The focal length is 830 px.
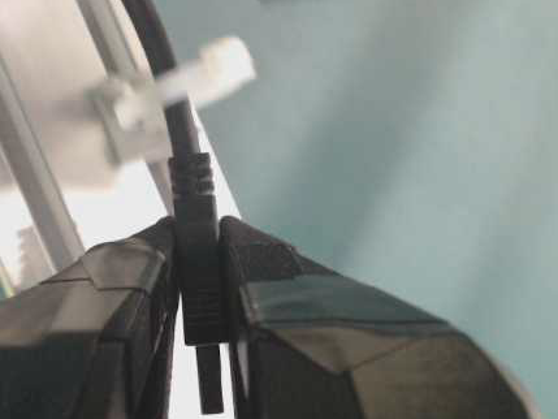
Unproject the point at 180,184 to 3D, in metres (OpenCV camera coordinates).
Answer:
(-0.018, -0.005, 0.154)

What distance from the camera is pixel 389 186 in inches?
10.19

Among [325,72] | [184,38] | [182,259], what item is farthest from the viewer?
[325,72]

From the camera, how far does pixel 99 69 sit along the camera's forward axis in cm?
17.8

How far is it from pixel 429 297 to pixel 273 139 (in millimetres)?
72

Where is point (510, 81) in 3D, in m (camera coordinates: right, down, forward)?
(0.082, -0.046, 0.301)

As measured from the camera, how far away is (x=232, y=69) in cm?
15.9

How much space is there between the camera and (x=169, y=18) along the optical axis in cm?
22.2

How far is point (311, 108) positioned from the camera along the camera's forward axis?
0.246m

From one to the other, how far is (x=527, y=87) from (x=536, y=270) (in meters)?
0.066

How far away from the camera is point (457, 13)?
0.955ft

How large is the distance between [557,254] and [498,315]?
0.130 ft

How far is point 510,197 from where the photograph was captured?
29.1 cm

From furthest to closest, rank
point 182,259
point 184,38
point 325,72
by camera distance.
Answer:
point 325,72 > point 184,38 > point 182,259

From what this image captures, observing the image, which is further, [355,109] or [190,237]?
[355,109]

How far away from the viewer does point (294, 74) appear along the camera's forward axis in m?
0.244

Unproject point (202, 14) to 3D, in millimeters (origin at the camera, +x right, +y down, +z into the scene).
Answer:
(-21, -54, 229)

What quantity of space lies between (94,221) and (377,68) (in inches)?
4.91

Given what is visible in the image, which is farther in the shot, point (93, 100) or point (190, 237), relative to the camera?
point (93, 100)

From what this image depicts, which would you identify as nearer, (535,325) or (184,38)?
(184,38)

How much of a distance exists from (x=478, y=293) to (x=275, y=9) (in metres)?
0.112

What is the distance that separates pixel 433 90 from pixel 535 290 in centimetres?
7.7

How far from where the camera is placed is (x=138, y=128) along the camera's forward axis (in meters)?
0.174
